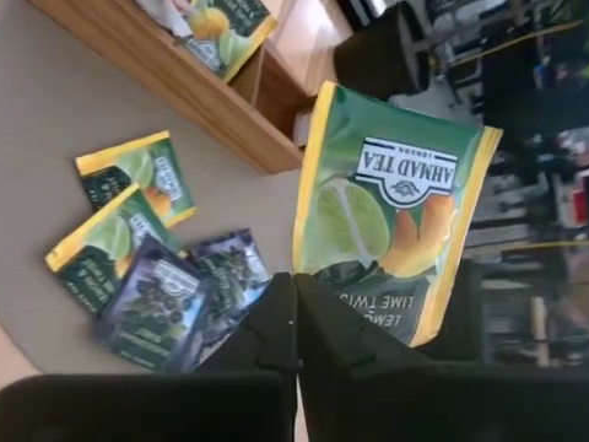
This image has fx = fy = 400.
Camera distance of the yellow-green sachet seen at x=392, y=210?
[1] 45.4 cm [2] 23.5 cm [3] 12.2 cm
3
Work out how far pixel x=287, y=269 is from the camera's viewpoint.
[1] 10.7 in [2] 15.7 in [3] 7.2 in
2
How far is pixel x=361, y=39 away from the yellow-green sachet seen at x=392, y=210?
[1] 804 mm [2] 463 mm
2
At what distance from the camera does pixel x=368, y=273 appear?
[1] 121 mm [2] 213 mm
1
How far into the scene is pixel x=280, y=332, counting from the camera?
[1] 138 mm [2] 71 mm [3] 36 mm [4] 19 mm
2
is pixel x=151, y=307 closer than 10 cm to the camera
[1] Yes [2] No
2
